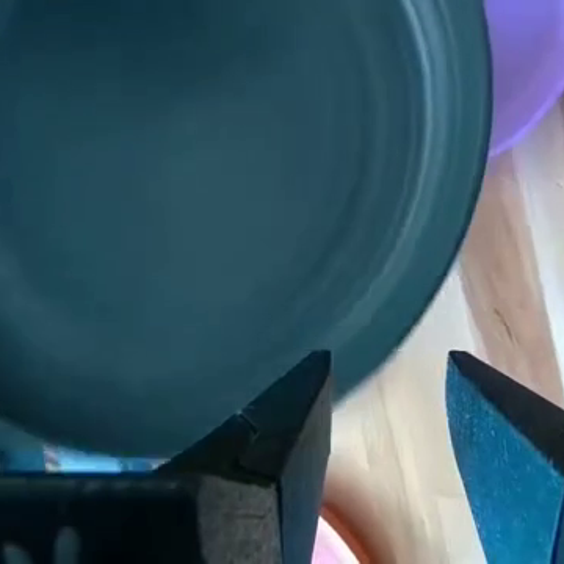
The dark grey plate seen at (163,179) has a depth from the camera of 0.175 m.
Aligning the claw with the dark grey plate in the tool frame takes 0.075 m left and 0.030 m up.
